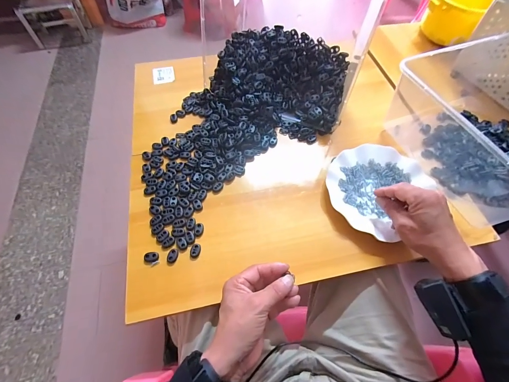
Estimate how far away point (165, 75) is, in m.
0.63
